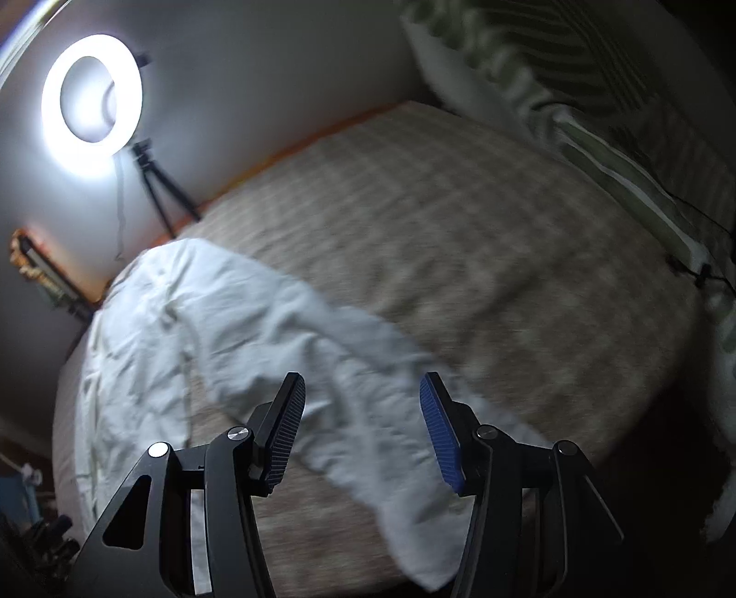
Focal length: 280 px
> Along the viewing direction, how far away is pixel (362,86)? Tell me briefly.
I'd estimate 441 millimetres.
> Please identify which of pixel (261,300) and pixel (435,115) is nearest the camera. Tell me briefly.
The nearer one is pixel (261,300).
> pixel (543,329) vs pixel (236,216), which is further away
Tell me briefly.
Pixel (236,216), I'd say.
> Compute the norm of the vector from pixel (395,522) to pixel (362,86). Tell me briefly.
Best guess: 640 millimetres.
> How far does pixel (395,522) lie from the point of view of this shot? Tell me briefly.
About 126 millimetres from the camera.
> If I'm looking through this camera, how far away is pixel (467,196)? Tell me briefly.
The depth is 251 millimetres.
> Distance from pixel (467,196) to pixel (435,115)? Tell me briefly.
It's about 240 millimetres.
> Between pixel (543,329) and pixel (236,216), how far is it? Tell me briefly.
402 millimetres or so.
